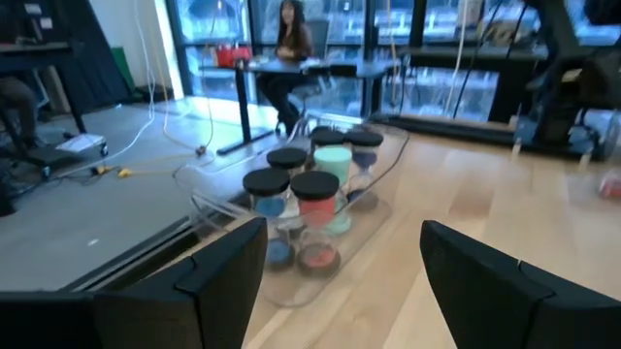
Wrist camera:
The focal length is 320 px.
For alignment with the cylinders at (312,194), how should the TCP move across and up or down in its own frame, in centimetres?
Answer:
left 1.1 cm, down 5.4 cm
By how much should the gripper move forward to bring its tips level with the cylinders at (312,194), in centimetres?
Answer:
about 16.1 cm
